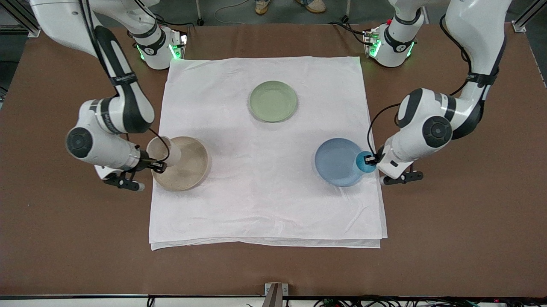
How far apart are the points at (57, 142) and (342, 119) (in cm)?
119.5
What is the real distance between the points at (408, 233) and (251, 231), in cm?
56.8
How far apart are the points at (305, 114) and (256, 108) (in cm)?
21.2
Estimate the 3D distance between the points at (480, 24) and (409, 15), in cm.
49.3
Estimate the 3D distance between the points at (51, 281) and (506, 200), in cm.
166.8
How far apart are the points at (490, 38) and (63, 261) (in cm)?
142.7
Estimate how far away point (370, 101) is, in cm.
120.9
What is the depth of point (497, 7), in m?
0.57
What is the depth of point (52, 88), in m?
1.27
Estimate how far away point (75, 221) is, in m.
1.06
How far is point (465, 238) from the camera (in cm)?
100.7
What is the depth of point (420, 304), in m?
0.95
